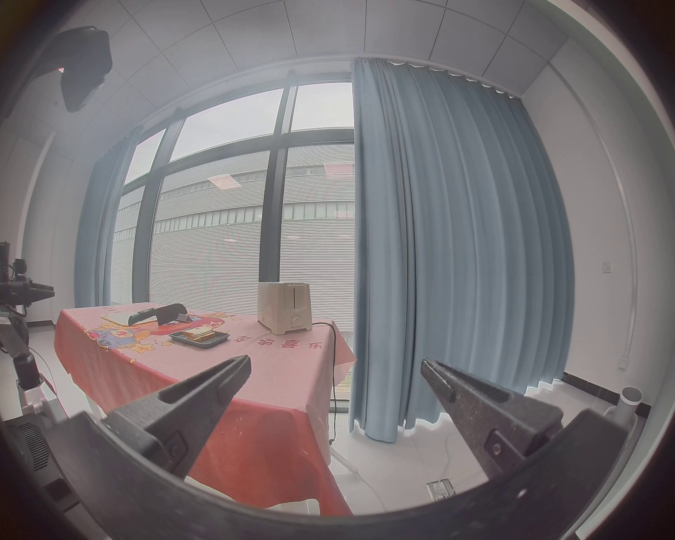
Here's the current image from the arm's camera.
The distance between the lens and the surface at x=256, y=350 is 15.9 inches.
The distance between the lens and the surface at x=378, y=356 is 33.9 inches.
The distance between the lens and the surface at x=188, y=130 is 53.5 inches.
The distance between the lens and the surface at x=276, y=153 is 44.9 inches.
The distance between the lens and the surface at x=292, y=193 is 46.6 inches.
